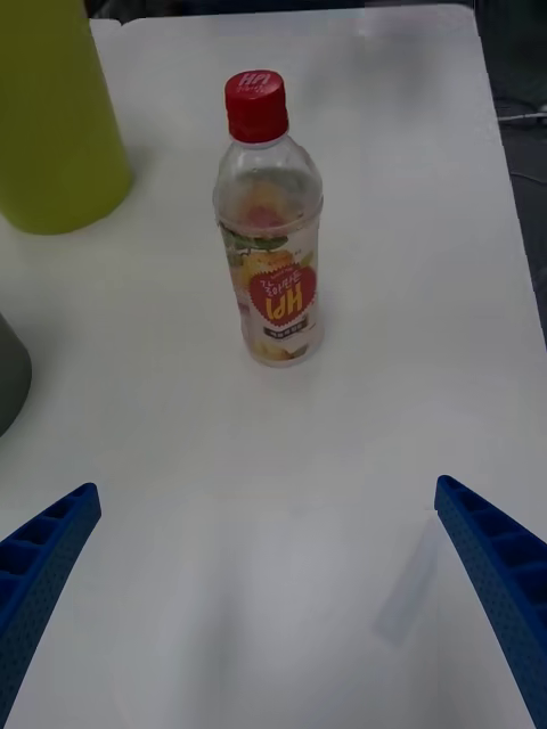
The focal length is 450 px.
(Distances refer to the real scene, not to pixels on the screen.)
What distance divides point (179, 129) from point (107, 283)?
0.897ft

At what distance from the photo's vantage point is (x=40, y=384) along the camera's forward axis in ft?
1.29

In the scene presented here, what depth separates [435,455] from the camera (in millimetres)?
327

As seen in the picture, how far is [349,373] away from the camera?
0.37 meters

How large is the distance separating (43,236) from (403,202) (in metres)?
0.40

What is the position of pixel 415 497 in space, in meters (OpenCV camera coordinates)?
(0.100, 0.091, 0.313)

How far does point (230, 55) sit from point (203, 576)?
0.74 metres

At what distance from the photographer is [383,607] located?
0.916ft

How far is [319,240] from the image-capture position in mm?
455

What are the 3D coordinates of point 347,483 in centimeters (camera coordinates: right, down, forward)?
(5.4, 8.4, 32.2)

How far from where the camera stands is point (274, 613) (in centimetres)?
28.3

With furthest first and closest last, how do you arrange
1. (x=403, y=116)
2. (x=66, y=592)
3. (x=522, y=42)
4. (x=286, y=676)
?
(x=522, y=42) > (x=403, y=116) > (x=66, y=592) > (x=286, y=676)

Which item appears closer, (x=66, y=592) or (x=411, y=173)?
(x=66, y=592)

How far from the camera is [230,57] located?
68.9 cm

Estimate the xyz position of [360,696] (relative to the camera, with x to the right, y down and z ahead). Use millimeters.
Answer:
(51, 191, 257)

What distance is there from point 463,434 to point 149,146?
20.11 inches

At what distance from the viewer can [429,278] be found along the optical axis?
0.42 m

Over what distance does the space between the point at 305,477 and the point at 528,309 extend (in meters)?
0.24

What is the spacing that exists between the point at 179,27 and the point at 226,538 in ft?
2.79

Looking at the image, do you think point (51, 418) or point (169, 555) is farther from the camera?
point (51, 418)

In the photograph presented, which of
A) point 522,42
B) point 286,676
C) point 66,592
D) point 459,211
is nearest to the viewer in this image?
point 286,676

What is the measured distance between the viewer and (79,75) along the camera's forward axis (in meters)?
0.40

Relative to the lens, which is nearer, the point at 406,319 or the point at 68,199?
the point at 406,319
